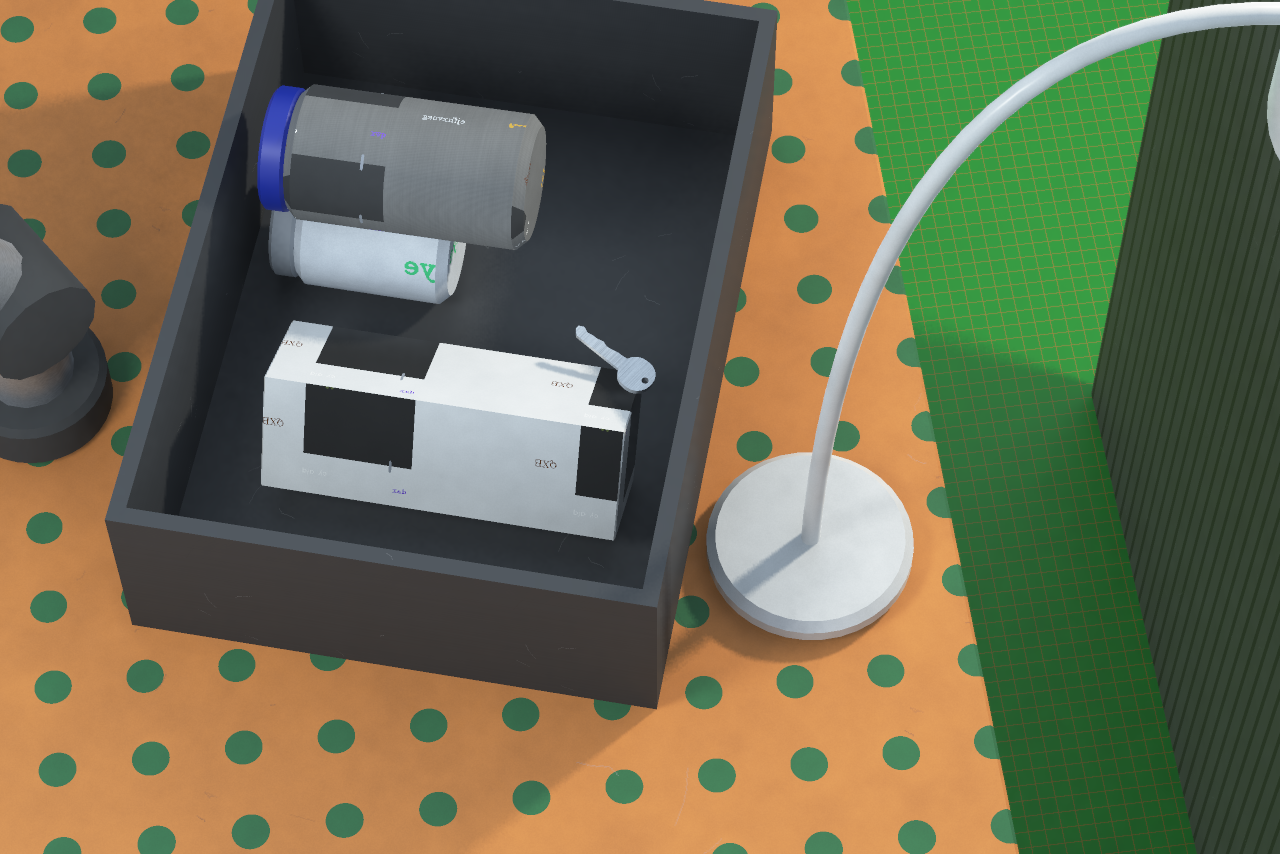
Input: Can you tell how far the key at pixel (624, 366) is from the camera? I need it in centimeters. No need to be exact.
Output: 203 centimeters
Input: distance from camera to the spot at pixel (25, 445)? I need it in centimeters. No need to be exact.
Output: 208 centimeters
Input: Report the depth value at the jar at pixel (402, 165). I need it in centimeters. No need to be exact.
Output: 202 centimeters
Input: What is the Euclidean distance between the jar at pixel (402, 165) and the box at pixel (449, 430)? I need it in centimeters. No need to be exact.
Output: 15 centimeters
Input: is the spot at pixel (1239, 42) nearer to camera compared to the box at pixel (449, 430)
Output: no
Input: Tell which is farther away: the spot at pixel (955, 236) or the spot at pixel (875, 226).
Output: the spot at pixel (955, 236)
